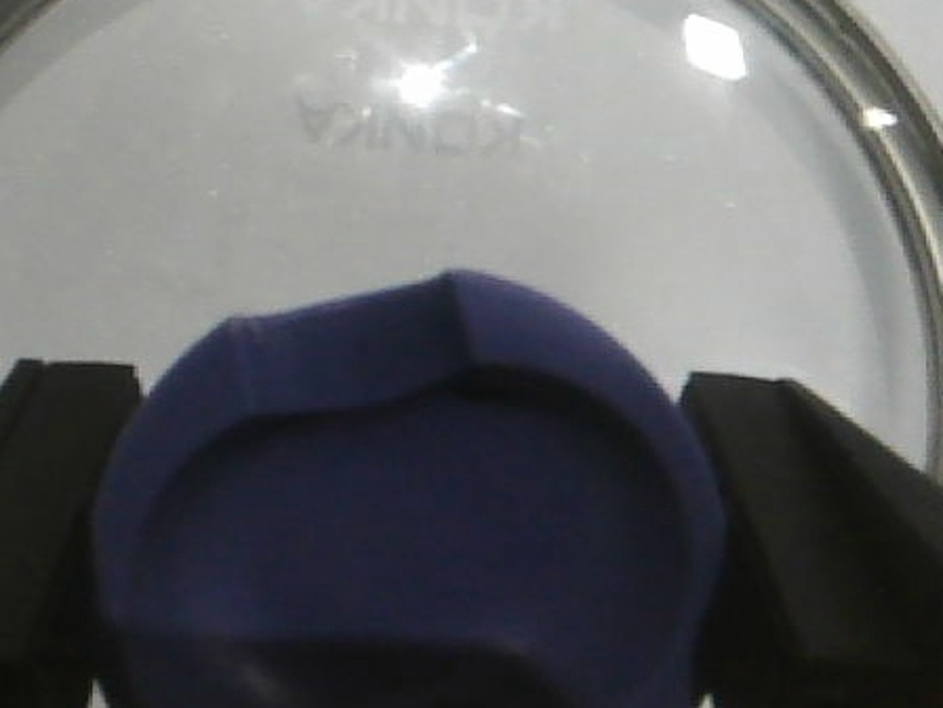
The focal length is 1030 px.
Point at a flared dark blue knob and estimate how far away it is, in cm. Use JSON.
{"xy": [409, 519], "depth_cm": 8.3}
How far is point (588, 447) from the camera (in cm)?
8.4
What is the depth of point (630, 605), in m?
0.083
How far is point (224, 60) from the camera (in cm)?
15.4
